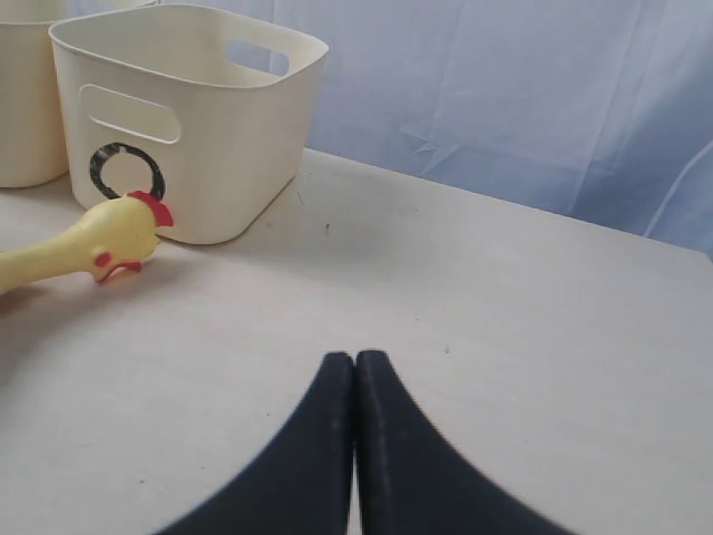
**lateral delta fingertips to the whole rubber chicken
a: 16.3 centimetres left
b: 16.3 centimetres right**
a

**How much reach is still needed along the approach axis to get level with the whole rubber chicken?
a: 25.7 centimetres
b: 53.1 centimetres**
a

